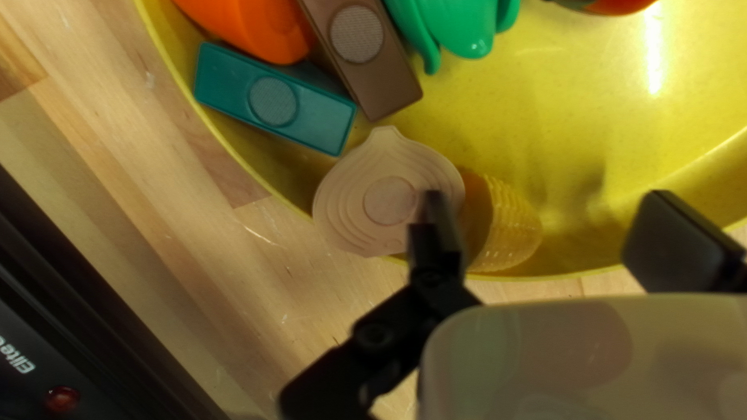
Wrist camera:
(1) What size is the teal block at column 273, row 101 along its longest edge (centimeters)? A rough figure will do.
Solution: About 5 cm.
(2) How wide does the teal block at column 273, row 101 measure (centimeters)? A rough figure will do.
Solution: About 2 cm.
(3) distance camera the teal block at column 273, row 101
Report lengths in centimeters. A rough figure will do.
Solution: About 13 cm.
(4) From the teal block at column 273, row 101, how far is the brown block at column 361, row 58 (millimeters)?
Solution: About 31 mm.
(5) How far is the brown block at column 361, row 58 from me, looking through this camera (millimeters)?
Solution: About 122 mm.
